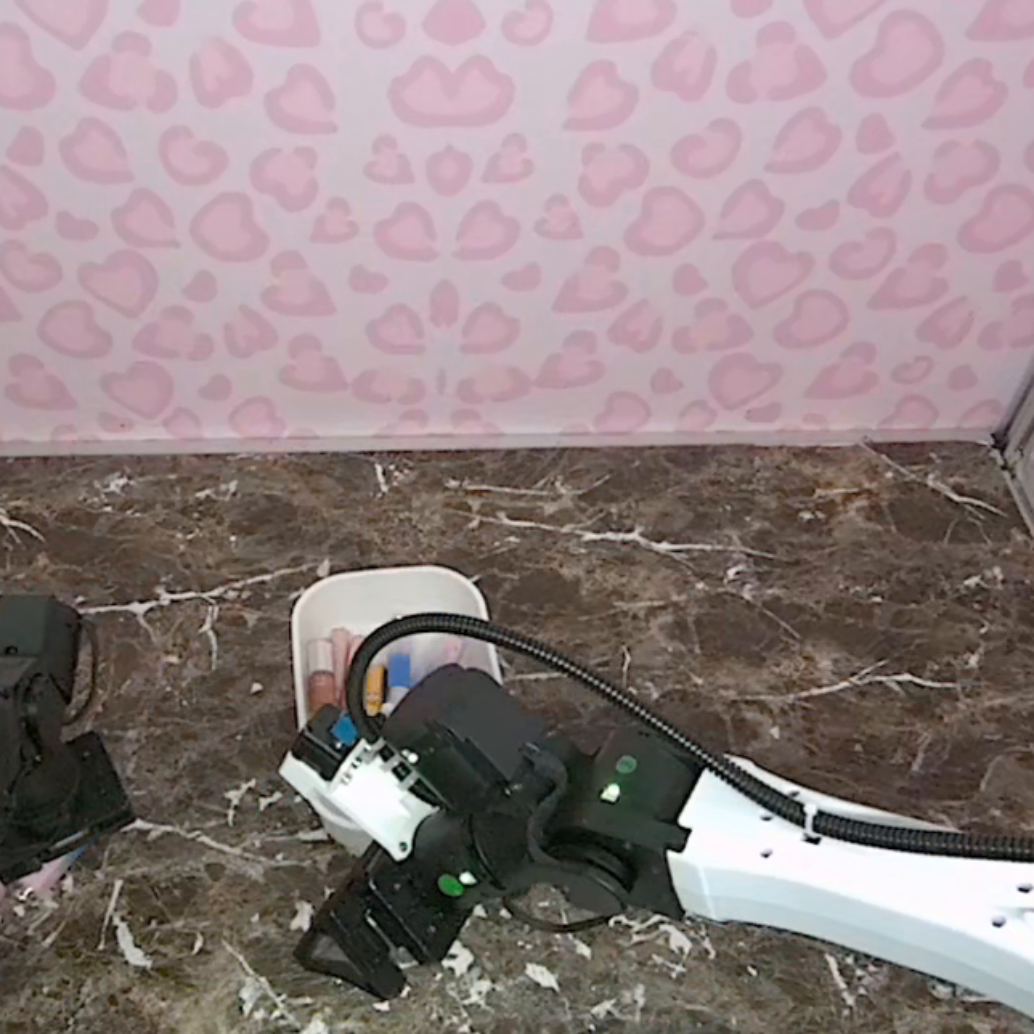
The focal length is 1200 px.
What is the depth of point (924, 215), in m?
1.079
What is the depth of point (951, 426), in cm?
127.2
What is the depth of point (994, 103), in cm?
99.7
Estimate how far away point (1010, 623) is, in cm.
109.4
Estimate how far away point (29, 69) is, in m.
0.971
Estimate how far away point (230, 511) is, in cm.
119.1
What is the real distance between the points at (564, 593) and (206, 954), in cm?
45.7
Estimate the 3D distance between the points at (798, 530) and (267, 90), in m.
0.640
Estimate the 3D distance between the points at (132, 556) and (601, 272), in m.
0.521
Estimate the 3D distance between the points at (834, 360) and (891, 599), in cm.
25.4
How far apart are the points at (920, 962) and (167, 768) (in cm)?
65.0
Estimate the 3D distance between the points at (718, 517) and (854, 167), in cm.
34.1
